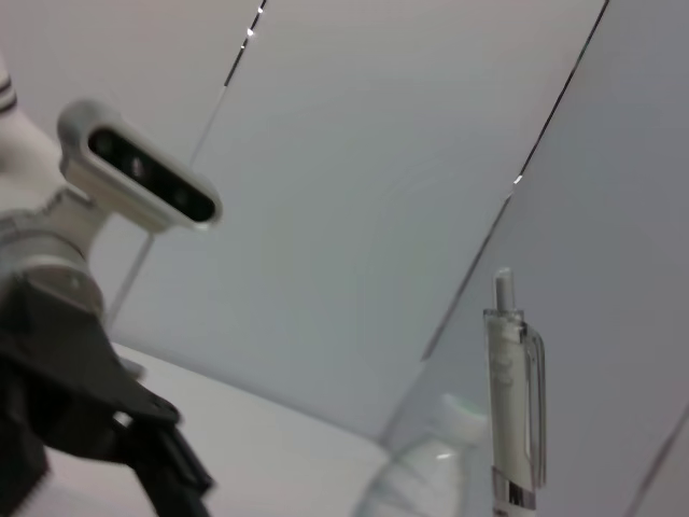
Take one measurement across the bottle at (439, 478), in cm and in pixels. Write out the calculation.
Physical size ≈ 4.6 cm
Edges: (401, 454), (466, 495)
Size in pixels = sqrt((466 - 401)^2 + (495 - 454)^2) = 77 px
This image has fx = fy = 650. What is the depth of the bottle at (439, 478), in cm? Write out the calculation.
Depth = focal length * physical size / size in pixels = 650 * 4.6 / 77 = 38.8 cm
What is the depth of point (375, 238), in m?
0.854
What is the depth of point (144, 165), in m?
0.335
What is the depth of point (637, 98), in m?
0.745
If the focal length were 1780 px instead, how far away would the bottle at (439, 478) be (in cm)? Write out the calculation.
Depth = focal length * physical size / size in pixels = 1780 * 4.6 / 77 = 106.3 cm
